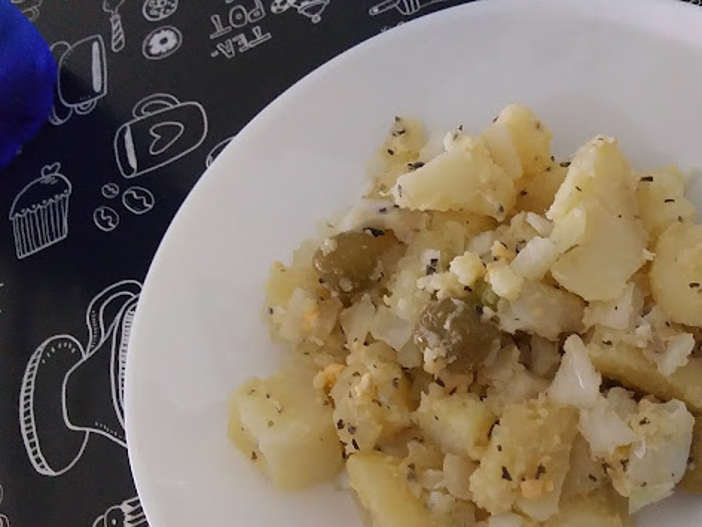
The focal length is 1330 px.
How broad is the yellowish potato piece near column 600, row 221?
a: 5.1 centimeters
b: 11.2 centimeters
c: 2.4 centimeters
c
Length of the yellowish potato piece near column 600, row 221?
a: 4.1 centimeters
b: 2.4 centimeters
a
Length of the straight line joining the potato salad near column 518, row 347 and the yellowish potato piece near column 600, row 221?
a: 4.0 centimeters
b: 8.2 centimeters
a
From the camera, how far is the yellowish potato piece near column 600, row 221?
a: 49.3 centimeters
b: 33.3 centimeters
b
